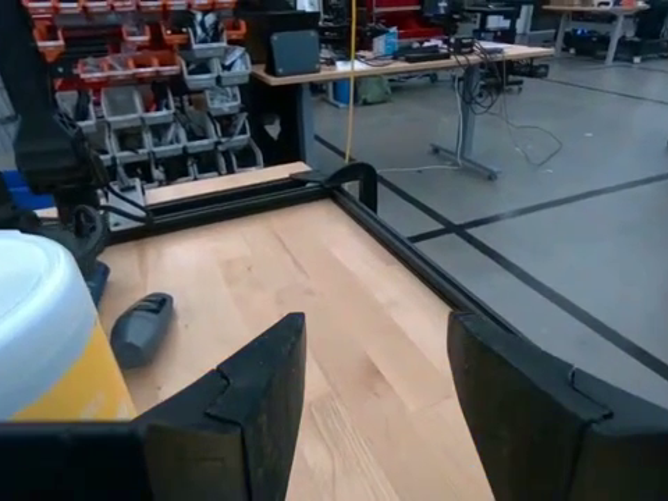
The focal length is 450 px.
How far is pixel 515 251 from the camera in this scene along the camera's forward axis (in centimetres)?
218.8

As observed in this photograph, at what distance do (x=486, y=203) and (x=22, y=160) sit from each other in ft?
8.14

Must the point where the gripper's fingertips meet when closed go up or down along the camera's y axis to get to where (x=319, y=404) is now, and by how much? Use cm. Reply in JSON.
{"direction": "down", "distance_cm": 11.0}

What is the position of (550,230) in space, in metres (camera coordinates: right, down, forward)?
(1.133, -0.105, 2.353)

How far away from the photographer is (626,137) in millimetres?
3610

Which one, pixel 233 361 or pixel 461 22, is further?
pixel 461 22

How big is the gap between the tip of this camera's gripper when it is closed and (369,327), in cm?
35.5

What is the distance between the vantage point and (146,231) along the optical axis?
25.07 inches

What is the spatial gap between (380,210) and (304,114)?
2.303 feet

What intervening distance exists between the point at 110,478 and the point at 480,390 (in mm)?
70

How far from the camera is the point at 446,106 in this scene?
4579 millimetres

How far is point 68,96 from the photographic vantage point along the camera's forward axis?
1.90m

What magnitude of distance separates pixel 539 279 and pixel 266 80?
1.53 m

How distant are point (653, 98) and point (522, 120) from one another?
62.61 inches

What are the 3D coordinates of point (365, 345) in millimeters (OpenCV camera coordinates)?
(30, 92, 436)

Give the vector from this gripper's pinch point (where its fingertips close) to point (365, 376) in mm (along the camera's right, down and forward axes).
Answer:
(18, 93, 291)

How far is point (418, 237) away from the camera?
92.01 inches

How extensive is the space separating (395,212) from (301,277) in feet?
6.96

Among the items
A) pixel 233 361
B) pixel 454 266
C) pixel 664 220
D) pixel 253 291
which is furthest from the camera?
pixel 664 220

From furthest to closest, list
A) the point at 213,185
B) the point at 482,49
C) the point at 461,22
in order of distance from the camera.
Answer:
1. the point at 461,22
2. the point at 482,49
3. the point at 213,185

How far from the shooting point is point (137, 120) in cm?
198.0

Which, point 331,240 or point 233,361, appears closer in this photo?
point 233,361

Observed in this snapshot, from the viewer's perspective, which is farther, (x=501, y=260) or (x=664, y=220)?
(x=664, y=220)

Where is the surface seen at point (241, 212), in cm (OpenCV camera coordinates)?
(-14.1, -5.8, 68.5)

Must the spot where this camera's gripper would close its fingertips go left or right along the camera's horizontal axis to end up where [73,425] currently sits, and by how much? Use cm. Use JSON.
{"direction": "left", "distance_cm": 3.1}

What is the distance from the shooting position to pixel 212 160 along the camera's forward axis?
2242mm

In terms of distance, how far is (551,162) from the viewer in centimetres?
320.5
